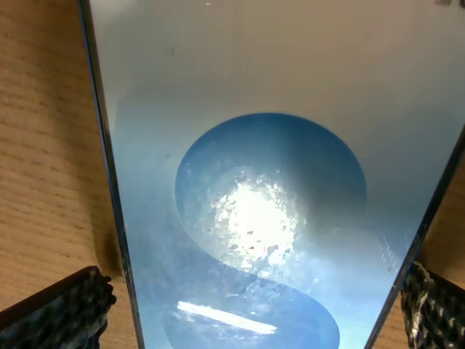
How far apart are the jaw tips and the phone?
A: 2.2 in
B: 4.2 in
C: 8.1 in
Answer:
A
